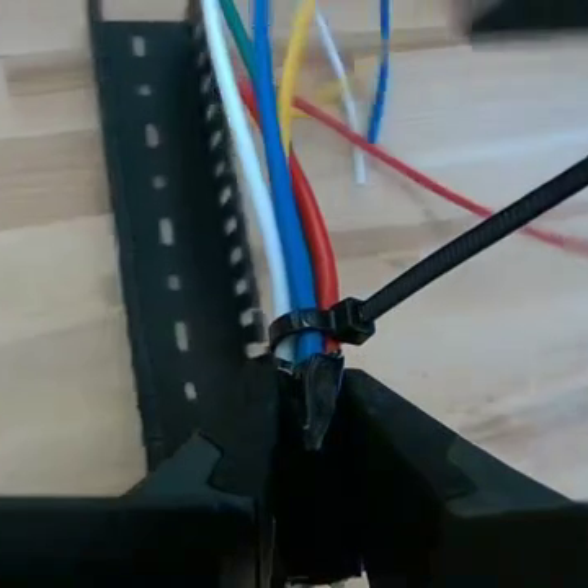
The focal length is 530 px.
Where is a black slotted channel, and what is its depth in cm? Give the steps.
Position in the image: (155, 245)
Endpoints: (115, 236), (243, 219)
Apparent size = √((243 − 115)² + (236 − 219)²) = 129 px
Actual size ≈ 5.9 cm
Depth = focal length × actual size / apparent size = 530 × 5.9 / 129 = 24.2 cm
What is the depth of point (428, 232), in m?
0.278
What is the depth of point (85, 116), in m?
0.241
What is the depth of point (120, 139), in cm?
24.3
